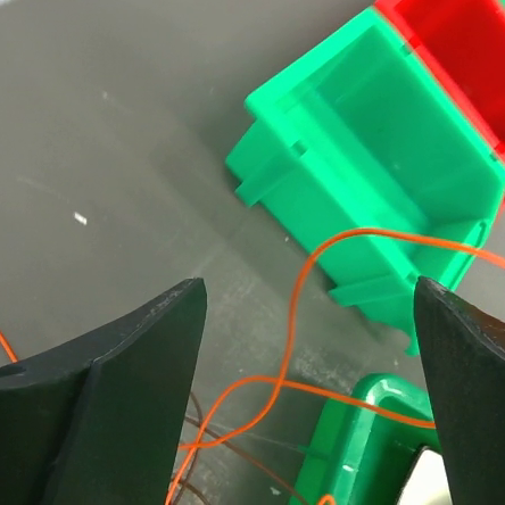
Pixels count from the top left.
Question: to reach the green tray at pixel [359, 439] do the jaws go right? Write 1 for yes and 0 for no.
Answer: 1

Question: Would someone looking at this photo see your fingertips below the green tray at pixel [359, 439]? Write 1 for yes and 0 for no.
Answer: 0

